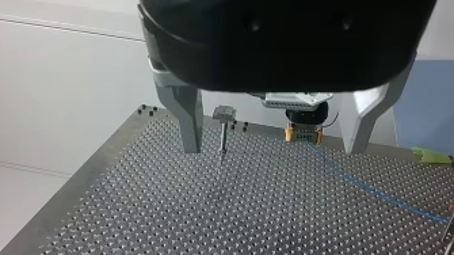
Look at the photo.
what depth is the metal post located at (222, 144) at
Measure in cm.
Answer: 90.7
